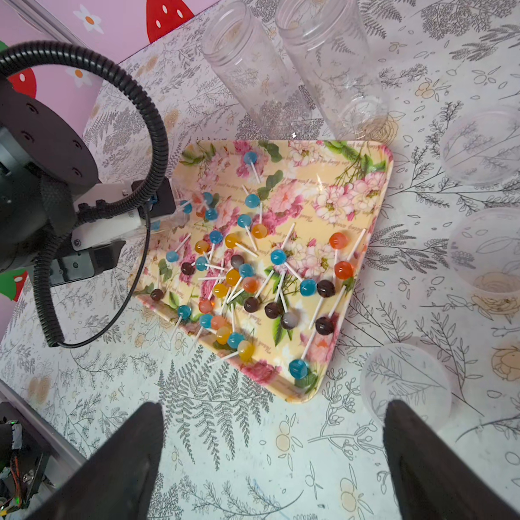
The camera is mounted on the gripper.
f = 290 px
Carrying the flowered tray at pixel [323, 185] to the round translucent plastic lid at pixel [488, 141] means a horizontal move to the right in the frame.
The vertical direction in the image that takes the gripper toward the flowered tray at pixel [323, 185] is up.
